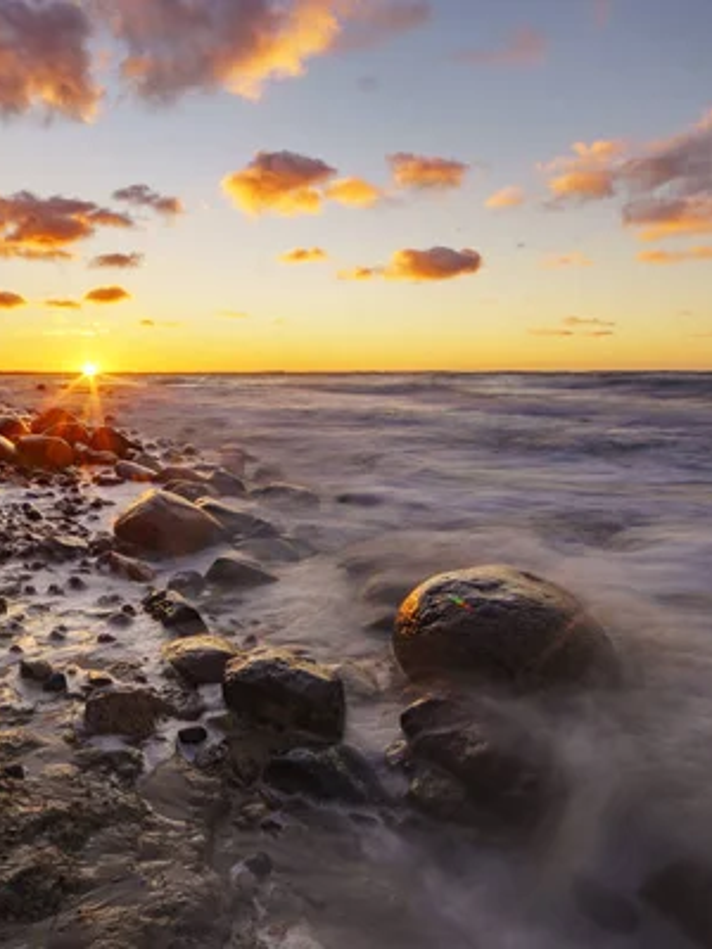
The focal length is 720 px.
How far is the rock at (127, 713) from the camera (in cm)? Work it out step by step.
Endpoints: (83, 705), (173, 713)
Actual size ~ 38.5 cm
Size in the image = sqrt((173 - 83)**2 + (713 - 705)**2) = 90 px
Depth = focal length * actual size / size in the image = 720 * 38.5 / 90 = 308.0 cm
